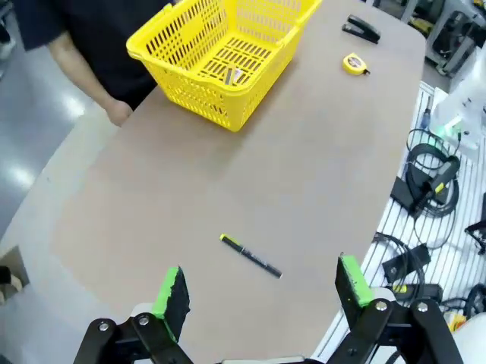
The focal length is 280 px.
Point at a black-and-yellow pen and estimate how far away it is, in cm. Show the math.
Location: (250, 257)
Endpoints: (221, 236), (281, 276)
Size in pixels = √((281 - 221)² + (276 - 236)²) = 72 px
Actual size ≈ 13.2 cm
Depth = focal length × actual size / size in pixels = 280 × 13.2 / 72 = 51.3 cm
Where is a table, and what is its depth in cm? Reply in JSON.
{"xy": [304, 167], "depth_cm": 55.2}
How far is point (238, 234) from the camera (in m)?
0.506
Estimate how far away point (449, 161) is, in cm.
66.6
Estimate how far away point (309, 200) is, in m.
0.528
